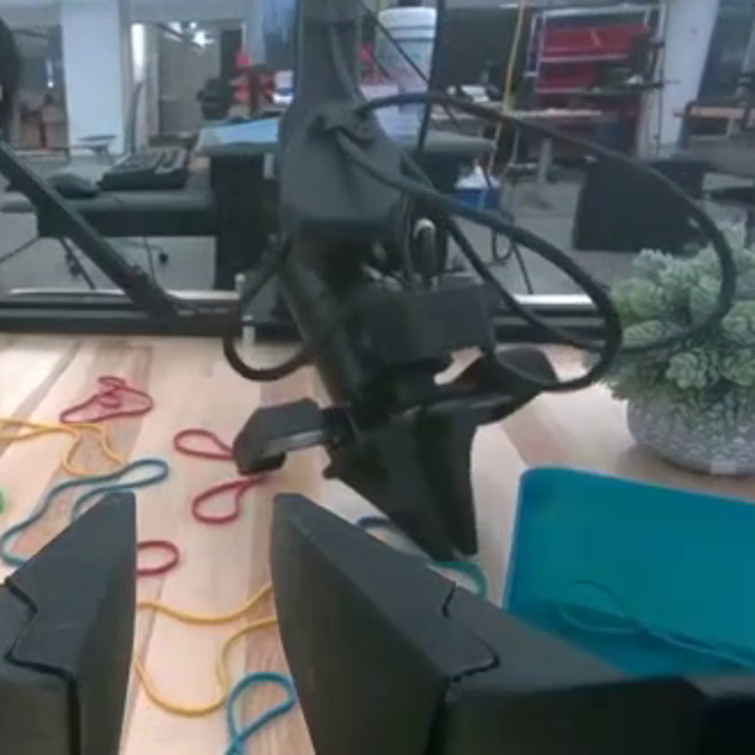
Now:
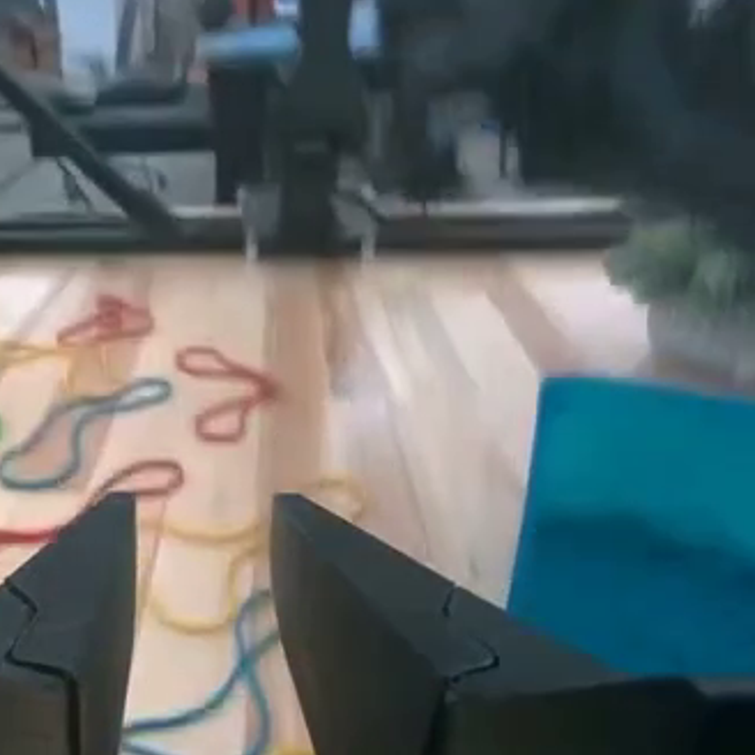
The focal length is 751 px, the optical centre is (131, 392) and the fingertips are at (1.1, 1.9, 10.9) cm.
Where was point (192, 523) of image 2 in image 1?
[186, 605]
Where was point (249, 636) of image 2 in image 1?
[240, 717]
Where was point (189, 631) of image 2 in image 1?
[182, 713]
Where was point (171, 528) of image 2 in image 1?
[166, 608]
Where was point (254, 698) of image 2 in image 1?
out of view
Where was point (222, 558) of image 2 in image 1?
[215, 639]
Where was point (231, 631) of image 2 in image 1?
[223, 714]
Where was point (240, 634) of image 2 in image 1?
[232, 715]
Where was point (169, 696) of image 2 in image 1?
out of view
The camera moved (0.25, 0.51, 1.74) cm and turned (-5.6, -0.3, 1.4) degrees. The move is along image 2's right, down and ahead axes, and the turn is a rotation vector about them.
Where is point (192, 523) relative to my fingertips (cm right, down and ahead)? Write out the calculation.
Match in image 1: (186, 605)
Lens distortion: small
With the camera's turn undone = (186, 605) rotated by (5.6, 0.3, -1.4) degrees = (193, 526)
Shift in y = 526 - 523 = 3 px, too small to triangulate
Estimated depth ≈ 36.3 cm
Right of the camera = (x - centre x) · depth / focal length = (192 - 131) · 36.3 / 751 = 2.9 cm
Down from the camera = (y - centre y) · depth / focal length = (523 - 392) · 36.3 / 751 = 6.3 cm
Offset = (right, down, depth) - fingertips = (2.9, 6.3, 36.3) - (1.1, 1.9, 10.9) = (1.8, 4.4, 25.4) cm
If I closed now, would that point be between the fingertips? no
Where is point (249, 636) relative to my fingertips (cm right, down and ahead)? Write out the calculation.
Match in image 1: (240, 717)
Lens distortion: small
With the camera's turn undone = (240, 717) rotated by (5.6, 0.3, -1.4) degrees = (247, 631)
Shift in y = 631 - 636 = -5 px, too small to triangulate
Estimated depth ≈ 29.8 cm
Right of the camera = (x - centre x) · depth / focal length = (249 - 131) · 29.8 / 751 = 4.7 cm
Down from the camera = (y - centre y) · depth / focal length = (636 - 392) · 29.8 / 751 = 9.7 cm
Offset = (right, down, depth) - fingertips = (4.7, 9.7, 29.8) - (1.1, 1.9, 10.9) = (3.6, 7.8, 18.9) cm
If I closed now, would that point be between the fingertips? no
